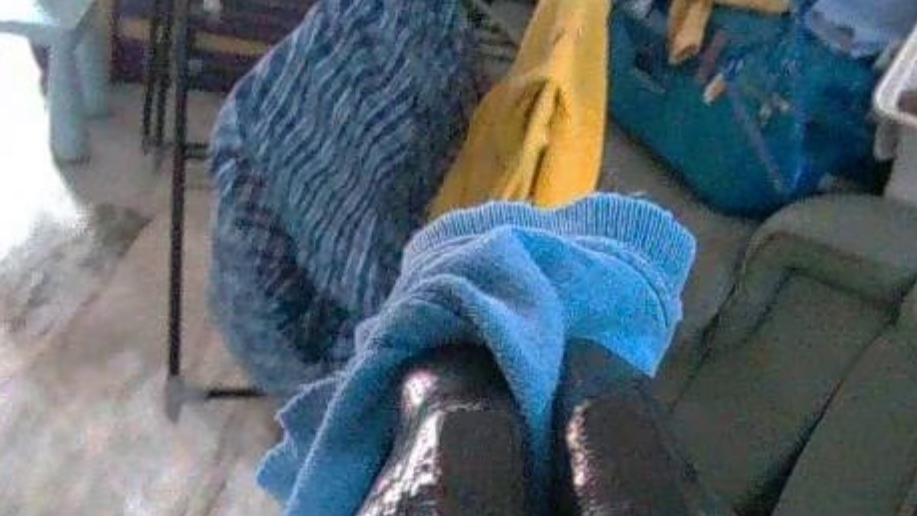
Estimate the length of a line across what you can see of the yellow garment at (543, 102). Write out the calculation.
True size ≈ 9.1 cm
Opposite edges: (500, 82), (602, 129)
Apparent size = √((602 - 500)² + (129 - 82)²) = 112 px
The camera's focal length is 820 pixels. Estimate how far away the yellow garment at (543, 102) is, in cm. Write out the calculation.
Distance from the camera = focal length · true size / apparent size = 820 · 9.1 / 112 = 66.6 cm
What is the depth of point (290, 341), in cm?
61.7
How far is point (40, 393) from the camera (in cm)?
113.0
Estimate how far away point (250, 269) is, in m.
0.58
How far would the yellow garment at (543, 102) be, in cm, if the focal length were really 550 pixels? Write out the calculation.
Distance from the camera = focal length · true size / apparent size = 550 · 9.1 / 112 = 44.7 cm
